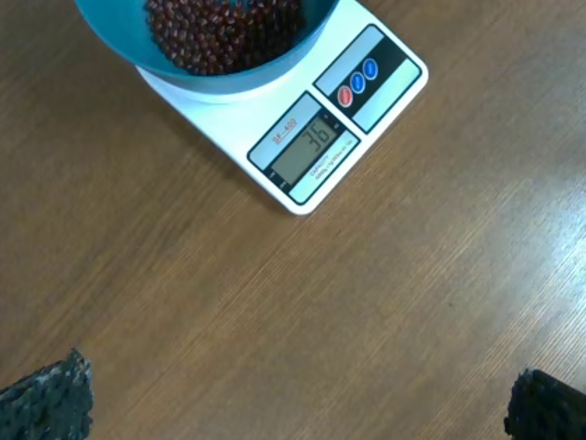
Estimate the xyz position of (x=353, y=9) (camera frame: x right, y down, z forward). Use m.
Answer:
(0.046, -0.160, 0.345)

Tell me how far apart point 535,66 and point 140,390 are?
0.396m

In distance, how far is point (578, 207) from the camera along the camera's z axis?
34.3 centimetres

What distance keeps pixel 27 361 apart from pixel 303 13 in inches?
12.70

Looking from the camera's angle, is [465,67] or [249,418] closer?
[249,418]

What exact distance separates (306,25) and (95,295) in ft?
0.820

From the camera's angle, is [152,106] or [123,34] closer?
[123,34]

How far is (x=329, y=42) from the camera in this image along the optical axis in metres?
0.341

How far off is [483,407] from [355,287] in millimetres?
128

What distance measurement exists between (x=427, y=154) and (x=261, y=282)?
0.162 metres

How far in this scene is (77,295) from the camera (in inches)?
13.42

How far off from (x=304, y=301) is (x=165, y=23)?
22.2cm

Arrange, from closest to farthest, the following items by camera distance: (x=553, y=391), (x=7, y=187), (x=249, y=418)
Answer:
(x=553, y=391) → (x=249, y=418) → (x=7, y=187)

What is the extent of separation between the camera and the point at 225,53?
0.321m

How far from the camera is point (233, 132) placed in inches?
13.11

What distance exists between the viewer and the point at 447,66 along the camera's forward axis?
0.362 metres

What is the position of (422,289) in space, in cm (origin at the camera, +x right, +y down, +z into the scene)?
(9.7, 5.2, 33.6)

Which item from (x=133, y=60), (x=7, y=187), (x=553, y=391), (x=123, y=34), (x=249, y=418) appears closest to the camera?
(x=553, y=391)

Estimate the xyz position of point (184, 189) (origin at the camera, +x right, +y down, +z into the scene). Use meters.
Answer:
(-0.083, -0.023, 0.351)

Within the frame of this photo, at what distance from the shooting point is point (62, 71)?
1.207 ft

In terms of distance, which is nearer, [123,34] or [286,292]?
[123,34]

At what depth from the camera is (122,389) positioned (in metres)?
0.330

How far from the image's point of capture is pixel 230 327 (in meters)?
0.335
